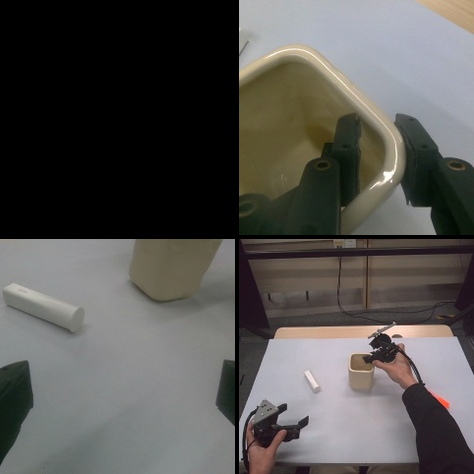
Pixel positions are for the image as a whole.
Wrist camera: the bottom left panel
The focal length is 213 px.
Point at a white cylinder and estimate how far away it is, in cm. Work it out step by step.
Pixel: (43, 308)
Edge pixels: (3, 289), (82, 322)
Span in pixels = √((82 - 3)² + (322 - 289)²) = 86 px
True span ≈ 9.1 cm
Depth = focal length × true span / span in pixels = 213 × 9.1 / 86 = 22.5 cm
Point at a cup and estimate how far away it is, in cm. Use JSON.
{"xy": [171, 268], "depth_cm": 24.3}
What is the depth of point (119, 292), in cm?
28.4
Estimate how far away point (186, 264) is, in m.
0.237
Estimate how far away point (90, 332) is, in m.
0.219
